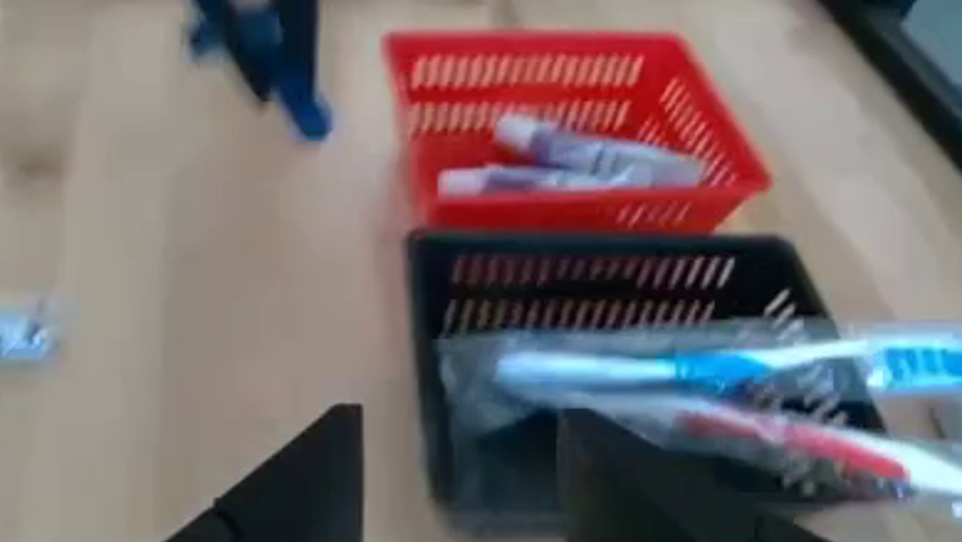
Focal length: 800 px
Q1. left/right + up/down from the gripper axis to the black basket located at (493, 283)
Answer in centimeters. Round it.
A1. It's 3 centimeters to the right and 5 centimeters down.

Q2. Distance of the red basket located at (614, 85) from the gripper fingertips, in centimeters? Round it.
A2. Distance is 34 centimeters.

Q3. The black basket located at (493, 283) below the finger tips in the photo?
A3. No.

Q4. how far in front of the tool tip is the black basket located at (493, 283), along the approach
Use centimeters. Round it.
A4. 20 centimeters in the pointing direction.

